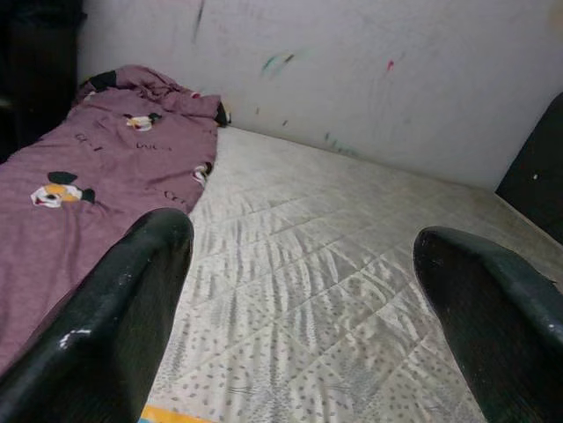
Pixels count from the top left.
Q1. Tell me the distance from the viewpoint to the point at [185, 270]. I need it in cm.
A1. ~9.9 centimetres

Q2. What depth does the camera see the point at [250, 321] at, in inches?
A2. ~23.1 inches

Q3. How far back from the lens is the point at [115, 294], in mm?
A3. ~62 millimetres

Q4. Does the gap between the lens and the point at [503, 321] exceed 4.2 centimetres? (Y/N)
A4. Y

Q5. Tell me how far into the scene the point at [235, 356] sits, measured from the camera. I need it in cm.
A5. ~52.4 centimetres

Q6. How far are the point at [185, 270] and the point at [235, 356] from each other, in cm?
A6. ~47.1 centimetres

